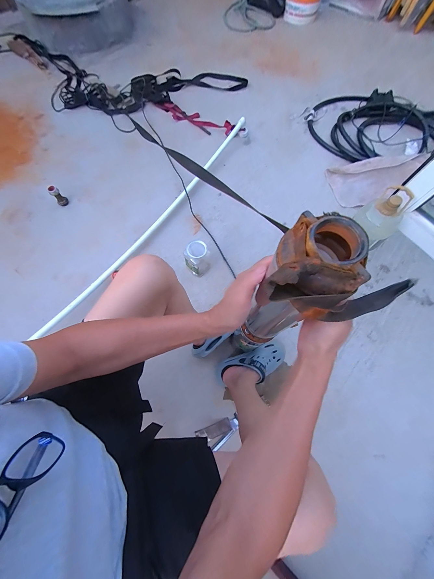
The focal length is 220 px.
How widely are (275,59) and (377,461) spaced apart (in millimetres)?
2259

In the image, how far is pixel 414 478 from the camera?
2.258 feet

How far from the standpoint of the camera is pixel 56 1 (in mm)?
1036

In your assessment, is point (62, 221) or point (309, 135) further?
point (309, 135)

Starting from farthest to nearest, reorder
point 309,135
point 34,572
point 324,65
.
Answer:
point 324,65 > point 309,135 > point 34,572

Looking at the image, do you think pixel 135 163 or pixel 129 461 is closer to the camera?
pixel 129 461

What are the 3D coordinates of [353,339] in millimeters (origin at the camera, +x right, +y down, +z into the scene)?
(529, 193, 836)

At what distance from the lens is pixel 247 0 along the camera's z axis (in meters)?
1.57

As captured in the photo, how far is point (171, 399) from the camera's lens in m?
0.79

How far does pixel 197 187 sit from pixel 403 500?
4.567ft

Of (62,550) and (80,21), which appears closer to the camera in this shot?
(62,550)

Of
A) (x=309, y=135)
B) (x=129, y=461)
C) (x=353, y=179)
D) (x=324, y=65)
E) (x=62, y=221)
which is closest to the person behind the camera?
(x=129, y=461)

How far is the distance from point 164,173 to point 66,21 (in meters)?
1.00

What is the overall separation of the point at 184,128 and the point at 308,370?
1374 millimetres

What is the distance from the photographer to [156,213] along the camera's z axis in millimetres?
1026

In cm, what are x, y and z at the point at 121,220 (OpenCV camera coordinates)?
(-45.2, -32.9, 103.0)

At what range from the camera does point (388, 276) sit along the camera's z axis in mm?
947

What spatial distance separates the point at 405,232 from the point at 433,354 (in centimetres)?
48.9

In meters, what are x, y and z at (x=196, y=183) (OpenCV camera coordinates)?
(-0.101, -0.511, 1.042)

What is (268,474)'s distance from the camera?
0.854ft

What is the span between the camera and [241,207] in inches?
40.58

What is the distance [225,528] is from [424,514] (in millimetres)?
869

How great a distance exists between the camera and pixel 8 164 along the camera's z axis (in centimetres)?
115.3
